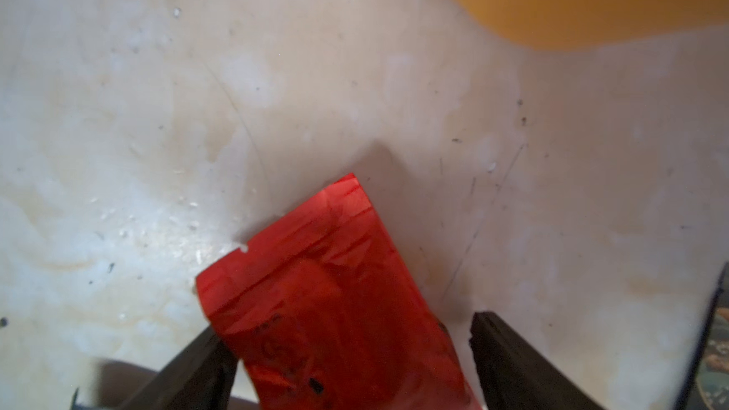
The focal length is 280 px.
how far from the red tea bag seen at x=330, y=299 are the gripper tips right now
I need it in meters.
The fingertips are 0.028 meters from the red tea bag seen at x=330, y=299.
